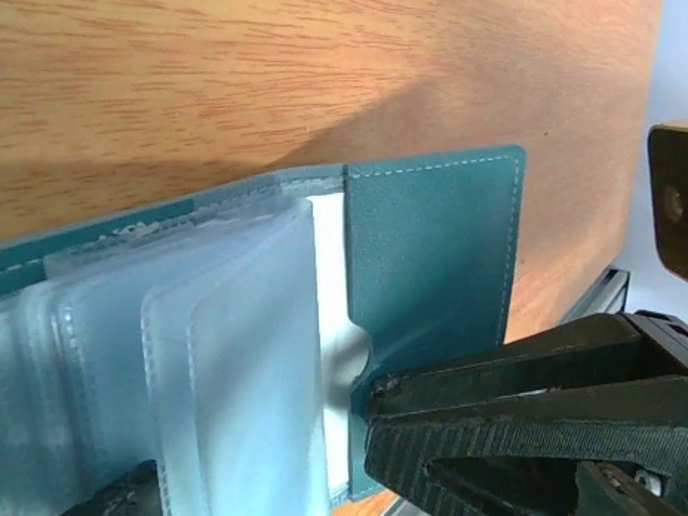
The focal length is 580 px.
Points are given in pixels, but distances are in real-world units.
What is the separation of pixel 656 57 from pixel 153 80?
58.1cm

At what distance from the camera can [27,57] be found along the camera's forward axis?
0.284ft

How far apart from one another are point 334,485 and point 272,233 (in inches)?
3.13

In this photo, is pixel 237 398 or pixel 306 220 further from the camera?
pixel 306 220

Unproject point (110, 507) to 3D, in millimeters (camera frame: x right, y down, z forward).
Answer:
(-30, 32, 75)

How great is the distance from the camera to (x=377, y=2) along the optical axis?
0.155 meters

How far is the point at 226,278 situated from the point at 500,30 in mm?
174

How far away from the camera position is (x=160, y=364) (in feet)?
0.290

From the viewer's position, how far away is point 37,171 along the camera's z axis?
90 mm

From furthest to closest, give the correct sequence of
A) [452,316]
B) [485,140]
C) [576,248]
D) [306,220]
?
[576,248], [485,140], [452,316], [306,220]

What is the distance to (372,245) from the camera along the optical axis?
0.143 m

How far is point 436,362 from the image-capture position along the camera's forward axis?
16.0cm

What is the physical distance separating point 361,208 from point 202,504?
73 mm

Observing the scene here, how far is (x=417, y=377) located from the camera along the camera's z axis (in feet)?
0.513

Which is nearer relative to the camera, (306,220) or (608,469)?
(608,469)

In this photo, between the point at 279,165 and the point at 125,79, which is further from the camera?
the point at 279,165

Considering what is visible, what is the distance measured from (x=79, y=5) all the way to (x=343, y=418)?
0.361 ft

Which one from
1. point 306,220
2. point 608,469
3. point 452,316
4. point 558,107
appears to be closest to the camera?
point 608,469

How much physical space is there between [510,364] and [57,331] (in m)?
0.114

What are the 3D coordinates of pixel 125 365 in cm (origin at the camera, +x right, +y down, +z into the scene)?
(-3.3, 1.6, 8.8)

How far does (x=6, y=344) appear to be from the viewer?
0.083 m

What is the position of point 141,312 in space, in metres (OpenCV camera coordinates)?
(-0.030, 0.008, 0.088)

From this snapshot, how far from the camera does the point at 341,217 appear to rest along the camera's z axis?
13.6 centimetres
